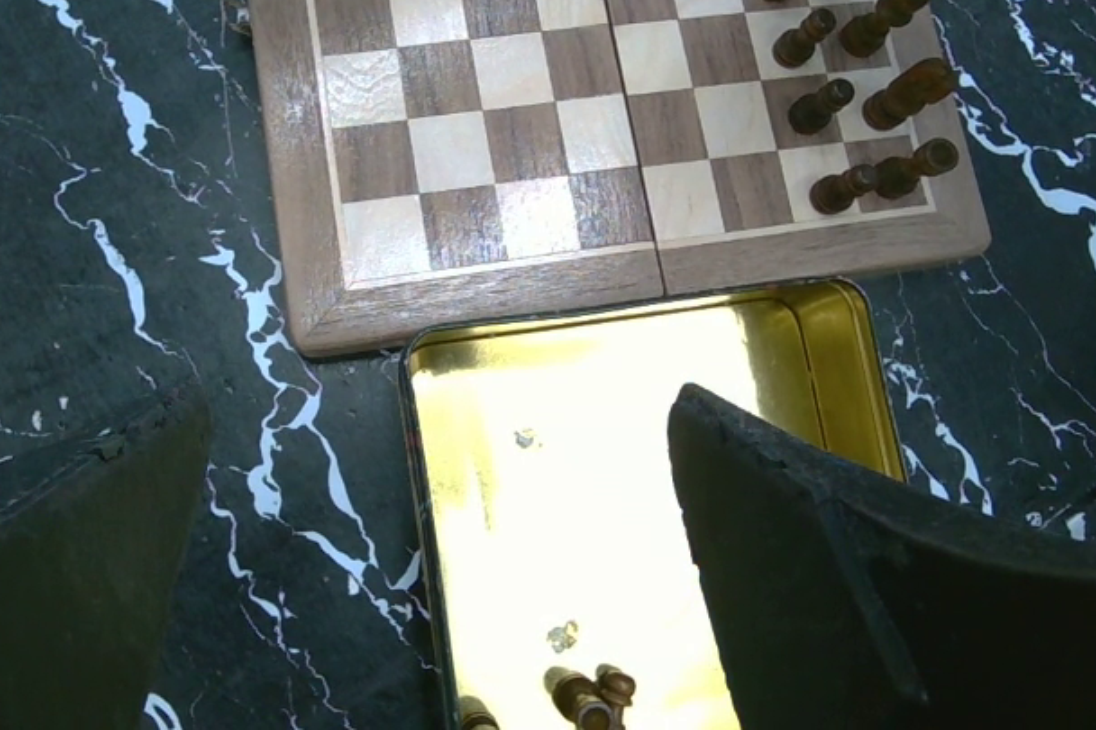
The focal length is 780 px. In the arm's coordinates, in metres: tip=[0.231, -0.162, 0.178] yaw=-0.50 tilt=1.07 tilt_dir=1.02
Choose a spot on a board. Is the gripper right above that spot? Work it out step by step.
Board: pixel (539, 157)
Spot straight below the gripper: (409, 421)
Offset right in the picture ≈ 0.051 m
Offset up in the picture ≈ 0.103 m
Picture right, in the arm's axes = (cos(yaw), sin(yaw)) = (cos(-0.50), sin(-0.50)) = (0.878, -0.479)
Picture up, in the arm's axes = (-sin(yaw), cos(yaw)) = (0.479, 0.878)
Move = offset right × picture right + offset up × picture up = 0.051 × (0.878, -0.479) + 0.103 × (0.479, 0.878) = (0.094, 0.066) m
Goal = tip + move = (0.231, -0.162) + (0.094, 0.066) = (0.325, -0.096) m
Length of the move = √(0.094² + 0.066²) = 0.115 m
Lined up (within 0.02 m)? 0.115 ≥ 0.02, so no
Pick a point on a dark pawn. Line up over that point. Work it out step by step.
Dark pawn: pixel (815, 109)
Spot straight below the gripper: (409, 421)
Offset right in the picture ≈ 0.159 m
Offset up in the picture ≈ 0.122 m
Picture right, in the arm's axes = (cos(yaw), sin(yaw)) = (cos(-0.50), sin(-0.50)) = (0.878, -0.479)
Picture up, in the arm's axes = (-sin(yaw), cos(yaw)) = (0.479, 0.878)
Move = offset right × picture right + offset up × picture up = 0.159 × (0.878, -0.479) + 0.122 × (0.479, 0.878) = (0.198, 0.031) m
Goal = tip + move = (0.231, -0.162) + (0.198, 0.031) = (0.429, -0.131) m
Length of the move = √(0.198² + 0.031²) = 0.200 m
Lined up before moving (within 0.02 m)? 0.200 ≥ 0.02, so no
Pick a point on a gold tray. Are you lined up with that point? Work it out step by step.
Gold tray: pixel (561, 575)
Spot straight below the gripper: (409, 421)
Offset right in the picture ≈ 0.061 m
Offset up in the picture ≈ -0.058 m
Picture right, in the arm's axes = (cos(yaw), sin(yaw)) = (cos(-0.50), sin(-0.50)) = (0.878, -0.479)
Picture up, in the arm's axes = (-sin(yaw), cos(yaw)) = (0.479, 0.878)
Move = offset right × picture right + offset up × picture up = 0.061 × (0.878, -0.479) + (-0.058) × (0.479, 0.878) = (0.026, -0.080) m
Goal = tip + move = (0.231, -0.162) + (0.026, -0.080) = (0.257, -0.242) m
Length of the move = √(0.026² + (-0.080)²) = 0.084 m
Lined up (within 0.02 m)? 0.084 ≥ 0.02, so no
